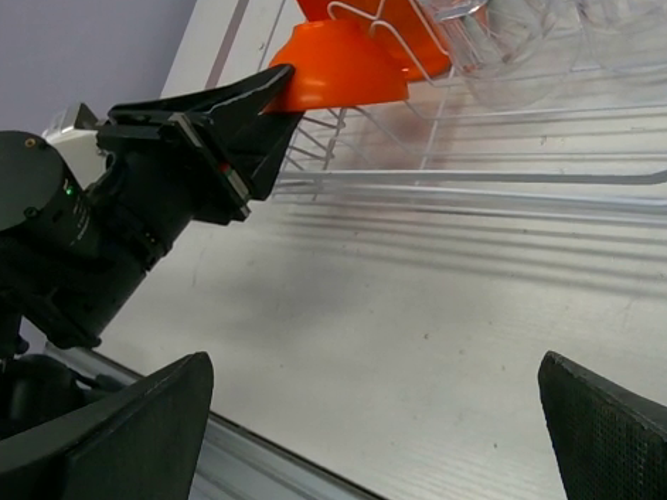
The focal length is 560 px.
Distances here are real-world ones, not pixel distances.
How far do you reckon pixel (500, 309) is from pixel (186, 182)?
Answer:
Roughly 216 mm
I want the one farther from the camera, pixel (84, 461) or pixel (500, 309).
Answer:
Pixel (500, 309)
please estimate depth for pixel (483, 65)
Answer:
Roughly 351 mm
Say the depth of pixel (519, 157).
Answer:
Roughly 388 mm
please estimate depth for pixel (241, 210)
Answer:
Roughly 376 mm
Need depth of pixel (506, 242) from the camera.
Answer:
Roughly 371 mm
